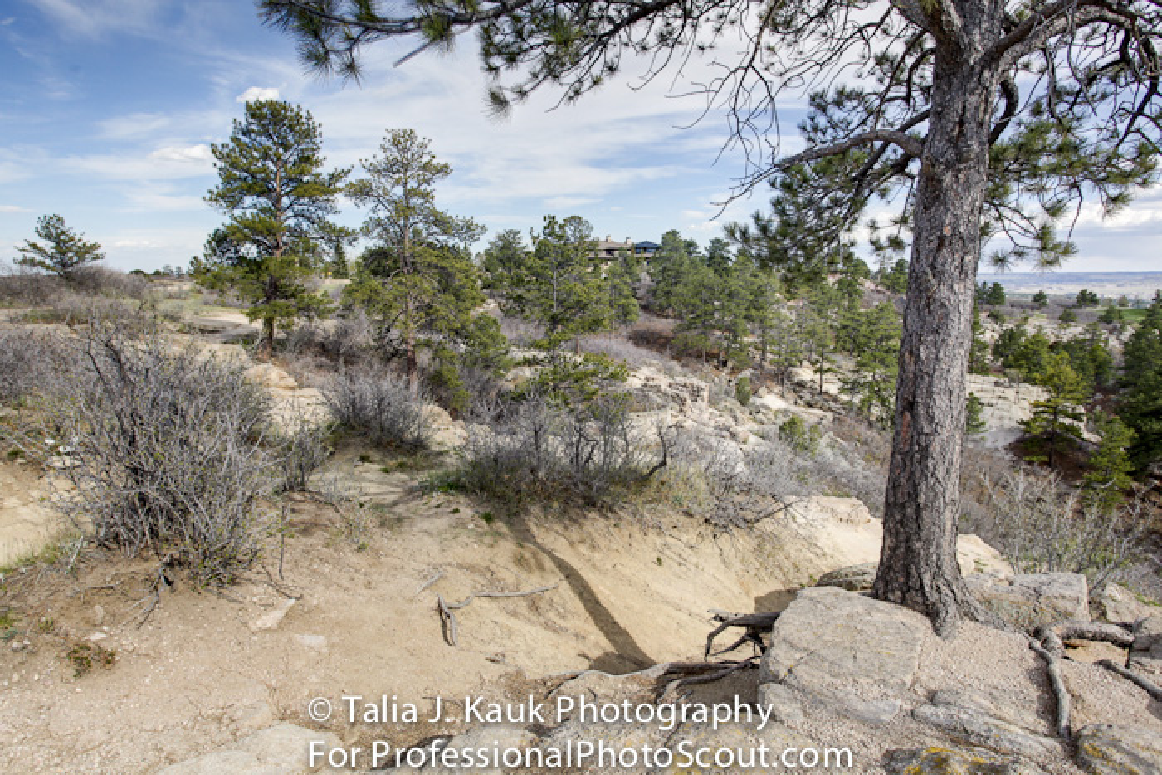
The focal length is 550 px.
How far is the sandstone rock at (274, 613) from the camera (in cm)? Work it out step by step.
Edge pixels: (251, 630), (297, 600)
True size ≈ 35.0 cm
Size in the image = √((297 - 251)² + (630 - 600)²) = 55 px
Distance = focal length × true size / size in the image = 550 × 35.0 / 55 = 350.0 cm
